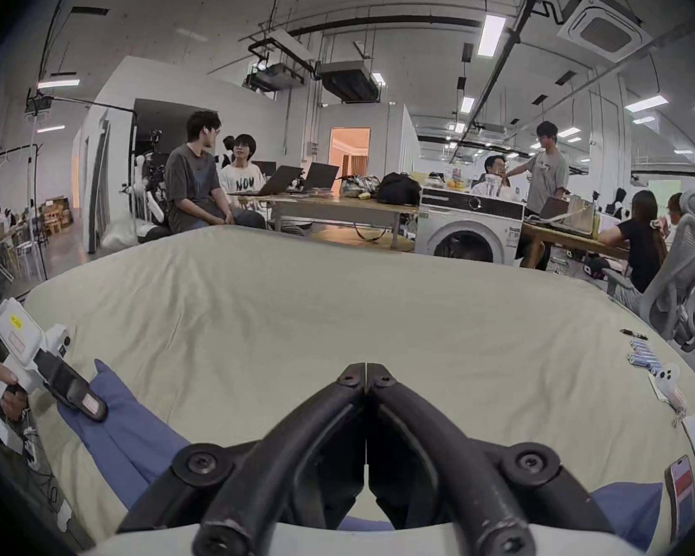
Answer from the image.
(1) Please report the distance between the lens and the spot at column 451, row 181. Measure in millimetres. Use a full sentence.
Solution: In camera coordinates, the spot at column 451, row 181 has a depth of 1262 mm.
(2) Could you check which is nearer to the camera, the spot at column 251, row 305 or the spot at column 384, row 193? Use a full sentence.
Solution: In the comparison between the spot at column 251, row 305 and the spot at column 384, row 193, the closer to the camera is the spot at column 251, row 305.
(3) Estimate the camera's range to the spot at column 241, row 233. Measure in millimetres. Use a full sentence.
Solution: By my estimate, the spot at column 241, row 233 is 1058 mm from the camera.
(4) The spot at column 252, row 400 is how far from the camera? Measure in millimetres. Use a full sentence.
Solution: The estimated depth of the spot at column 252, row 400 from the camera is 259 mm.
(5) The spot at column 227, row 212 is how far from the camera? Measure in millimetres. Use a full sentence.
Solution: The photo places the spot at column 227, row 212 at a depth of 1484 mm.
